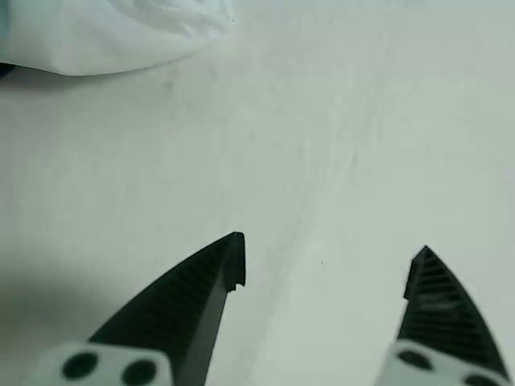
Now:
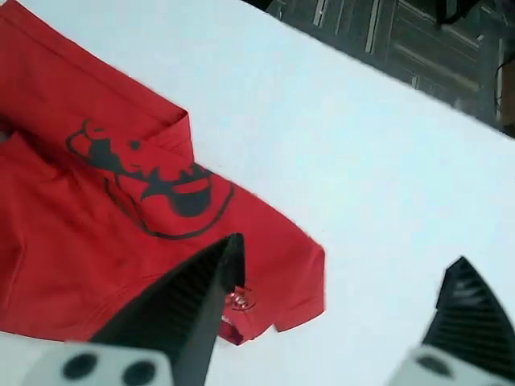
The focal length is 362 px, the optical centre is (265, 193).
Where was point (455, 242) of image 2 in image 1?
out of view
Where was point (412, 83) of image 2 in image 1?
out of view
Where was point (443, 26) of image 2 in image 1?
out of view
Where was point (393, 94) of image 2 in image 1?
out of view
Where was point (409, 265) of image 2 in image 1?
out of view
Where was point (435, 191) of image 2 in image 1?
out of view
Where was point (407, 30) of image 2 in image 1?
out of view
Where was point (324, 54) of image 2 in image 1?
out of view
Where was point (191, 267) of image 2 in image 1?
on the gripper
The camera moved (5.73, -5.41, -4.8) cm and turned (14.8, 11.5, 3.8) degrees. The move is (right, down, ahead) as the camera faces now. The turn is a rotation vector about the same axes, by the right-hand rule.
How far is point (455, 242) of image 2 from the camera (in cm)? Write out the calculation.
Match in image 1: out of view, so can't triangulate
Depth ≈ 43.3 cm
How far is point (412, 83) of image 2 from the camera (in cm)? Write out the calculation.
Match in image 1: out of view, so can't triangulate
Depth ≈ 146.3 cm
